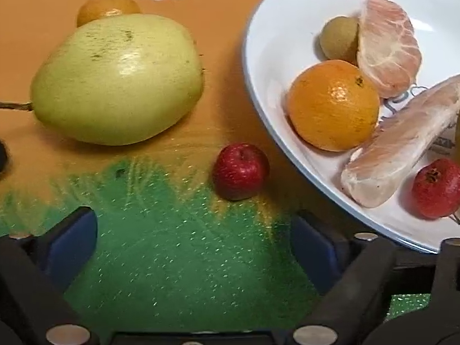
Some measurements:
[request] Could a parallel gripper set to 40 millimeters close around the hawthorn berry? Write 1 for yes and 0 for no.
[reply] 1
